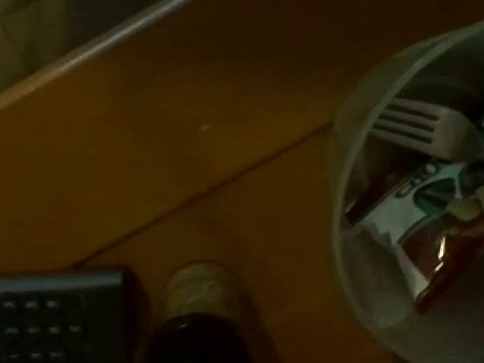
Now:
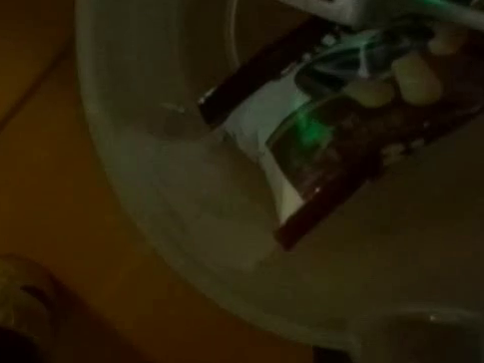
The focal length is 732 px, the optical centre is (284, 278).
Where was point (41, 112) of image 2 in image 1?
[292, 163]
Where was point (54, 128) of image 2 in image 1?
[296, 179]
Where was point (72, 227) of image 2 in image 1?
[277, 259]
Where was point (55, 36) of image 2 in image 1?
[327, 111]
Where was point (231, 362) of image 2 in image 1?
out of view
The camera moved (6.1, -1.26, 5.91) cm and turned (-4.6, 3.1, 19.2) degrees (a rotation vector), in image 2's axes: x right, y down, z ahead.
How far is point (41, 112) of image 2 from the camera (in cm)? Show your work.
Match in image 1: (292, 163)
Lens distortion: small
Without the rotation = (292, 163) rotated by (4.6, -3.1, -19.2) degrees = (204, 113)
Parallax in x = 204 - 41 = 163 px
Pixels from centre = 204 - 284 = -80 px
Depth = (focal length * move right - pixels from centre * move ahead) / parallax = (732 * 6.1 - (-80) * 5.91) / 163 = (4465.2 - (-472.8)) / 163 = 4938 / 163 = 30.3 cm
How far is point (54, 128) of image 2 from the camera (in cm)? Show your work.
Match in image 1: (296, 179)
Lens distortion: small
Without the rotation = (296, 179) rotated by (4.6, -3.1, -19.2) degrees = (213, 127)
Parallax in x = 213 - 54 = 159 px
Pixels from centre = 213 - 284 = -71 px
Depth = (focal length * move right - pixels from centre * move ahead) / parallax = (732 * 6.1 - (-71) * 5.91) / 159 = (4465.2 - (-419.61)) / 159 = 4884.81 / 159 = 30.7 cm
